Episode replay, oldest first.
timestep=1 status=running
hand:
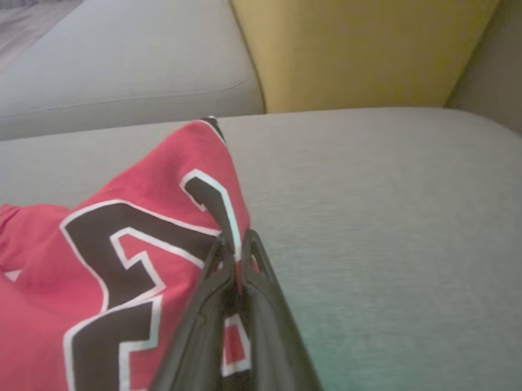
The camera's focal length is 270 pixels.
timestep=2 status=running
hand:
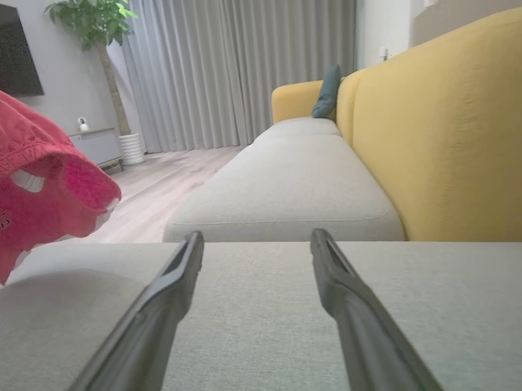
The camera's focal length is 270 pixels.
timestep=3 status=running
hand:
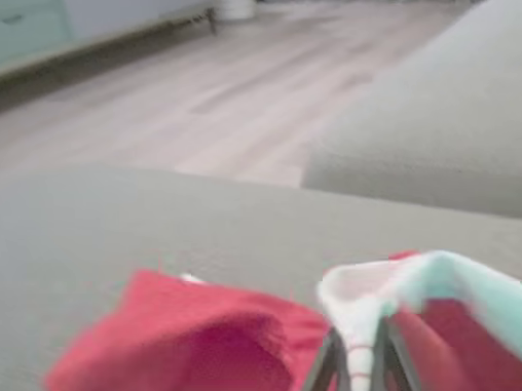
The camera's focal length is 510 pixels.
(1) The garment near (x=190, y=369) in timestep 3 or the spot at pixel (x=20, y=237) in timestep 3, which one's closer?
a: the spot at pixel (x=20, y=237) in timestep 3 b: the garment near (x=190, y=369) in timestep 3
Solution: b: the garment near (x=190, y=369) in timestep 3
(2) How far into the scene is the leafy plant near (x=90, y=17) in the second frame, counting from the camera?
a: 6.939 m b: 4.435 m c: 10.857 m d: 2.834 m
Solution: d: 2.834 m
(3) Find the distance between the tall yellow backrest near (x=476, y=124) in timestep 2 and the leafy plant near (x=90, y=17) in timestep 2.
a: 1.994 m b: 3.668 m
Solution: b: 3.668 m
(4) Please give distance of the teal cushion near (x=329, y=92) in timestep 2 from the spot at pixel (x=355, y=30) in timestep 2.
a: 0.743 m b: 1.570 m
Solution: b: 1.570 m
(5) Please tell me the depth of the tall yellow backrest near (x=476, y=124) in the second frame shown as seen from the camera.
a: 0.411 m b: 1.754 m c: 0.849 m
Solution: a: 0.411 m
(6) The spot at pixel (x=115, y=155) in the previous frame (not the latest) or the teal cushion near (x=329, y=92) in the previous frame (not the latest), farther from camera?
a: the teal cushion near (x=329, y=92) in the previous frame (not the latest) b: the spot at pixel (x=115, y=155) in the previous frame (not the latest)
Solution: b: the spot at pixel (x=115, y=155) in the previous frame (not the latest)
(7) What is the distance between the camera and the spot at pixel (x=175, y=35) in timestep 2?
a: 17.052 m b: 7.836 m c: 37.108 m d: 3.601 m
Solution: d: 3.601 m
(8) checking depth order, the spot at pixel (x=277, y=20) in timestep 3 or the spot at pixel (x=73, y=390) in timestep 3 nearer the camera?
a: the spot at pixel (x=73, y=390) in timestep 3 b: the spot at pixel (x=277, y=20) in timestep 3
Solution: a: the spot at pixel (x=73, y=390) in timestep 3
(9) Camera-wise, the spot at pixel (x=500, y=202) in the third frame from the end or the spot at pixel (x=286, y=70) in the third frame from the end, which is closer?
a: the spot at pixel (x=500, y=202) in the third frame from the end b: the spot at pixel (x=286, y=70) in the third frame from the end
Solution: a: the spot at pixel (x=500, y=202) in the third frame from the end
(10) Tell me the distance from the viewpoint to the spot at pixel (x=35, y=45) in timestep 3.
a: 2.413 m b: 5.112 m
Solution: a: 2.413 m
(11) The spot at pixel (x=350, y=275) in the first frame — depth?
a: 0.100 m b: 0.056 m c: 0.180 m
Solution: c: 0.180 m
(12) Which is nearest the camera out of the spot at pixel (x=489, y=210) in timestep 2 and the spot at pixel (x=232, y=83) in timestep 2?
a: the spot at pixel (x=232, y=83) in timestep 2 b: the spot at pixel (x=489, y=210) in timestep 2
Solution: b: the spot at pixel (x=489, y=210) in timestep 2
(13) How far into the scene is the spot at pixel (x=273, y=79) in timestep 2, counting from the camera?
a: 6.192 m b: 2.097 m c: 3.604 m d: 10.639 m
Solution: c: 3.604 m
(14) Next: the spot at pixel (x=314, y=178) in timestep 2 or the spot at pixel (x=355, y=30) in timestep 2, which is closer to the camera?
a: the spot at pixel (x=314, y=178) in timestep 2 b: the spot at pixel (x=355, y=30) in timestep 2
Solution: a: the spot at pixel (x=314, y=178) in timestep 2
